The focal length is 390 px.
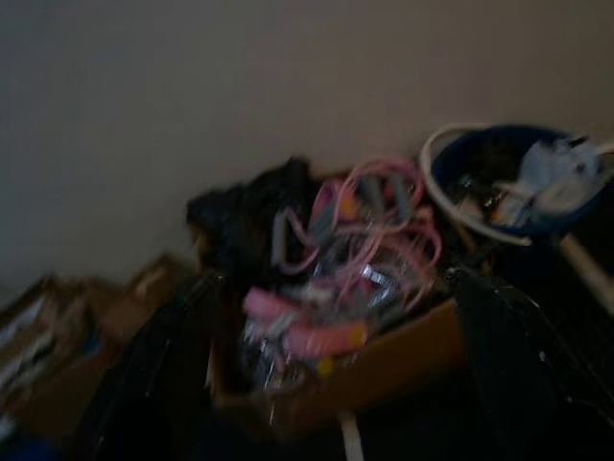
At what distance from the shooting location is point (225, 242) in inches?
31.48

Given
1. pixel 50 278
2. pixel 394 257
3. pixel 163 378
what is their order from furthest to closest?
pixel 50 278 → pixel 394 257 → pixel 163 378

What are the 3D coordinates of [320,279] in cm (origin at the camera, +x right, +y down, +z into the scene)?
(1.7, 9.3, 72.3)

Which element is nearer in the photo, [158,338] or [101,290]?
[158,338]

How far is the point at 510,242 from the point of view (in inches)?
27.49

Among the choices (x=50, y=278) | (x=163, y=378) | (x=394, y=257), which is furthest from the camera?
(x=50, y=278)

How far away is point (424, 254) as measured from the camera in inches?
28.22

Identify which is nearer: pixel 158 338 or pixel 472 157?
pixel 158 338

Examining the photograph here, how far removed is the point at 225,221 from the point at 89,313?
0.42m

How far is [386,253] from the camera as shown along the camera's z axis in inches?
27.54

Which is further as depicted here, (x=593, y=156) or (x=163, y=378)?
(x=593, y=156)

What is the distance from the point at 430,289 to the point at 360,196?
22.2 cm

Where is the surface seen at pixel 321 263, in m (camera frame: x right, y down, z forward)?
(0.019, 0.065, 0.740)

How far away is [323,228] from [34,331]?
0.66 meters

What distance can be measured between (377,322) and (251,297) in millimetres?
226

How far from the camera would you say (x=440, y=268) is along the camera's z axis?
0.69m

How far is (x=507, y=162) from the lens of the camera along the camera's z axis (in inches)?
32.32

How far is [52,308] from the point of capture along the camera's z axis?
84.3 centimetres

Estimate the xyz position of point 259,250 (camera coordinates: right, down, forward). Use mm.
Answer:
(-103, 41, 770)

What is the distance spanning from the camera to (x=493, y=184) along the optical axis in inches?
32.57

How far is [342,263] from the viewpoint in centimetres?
72.1

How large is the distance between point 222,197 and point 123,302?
334 millimetres

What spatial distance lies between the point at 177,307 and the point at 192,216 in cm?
77.6
